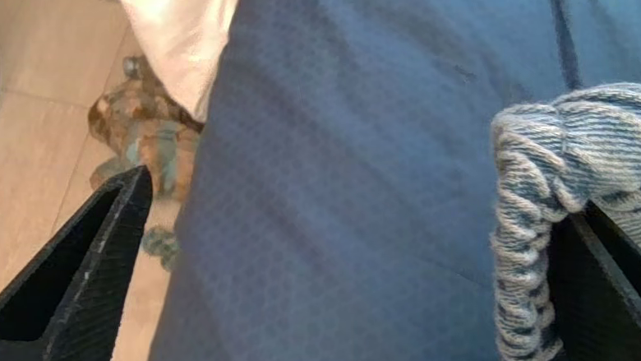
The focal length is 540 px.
How far is the spot at pixel (453, 300) from where the picture was taken?
241 millimetres

Is the spot at pixel (431, 326) nearer than 500 millimetres to the camera or not? Reply YES or NO.
YES

Determine whether the spot at pixel (25, 252) or the spot at pixel (6, 310) is closer to the camera.
The spot at pixel (6, 310)

Which of the two, the spot at pixel (205, 353) or the spot at pixel (18, 213), is further from the camera?
The spot at pixel (18, 213)

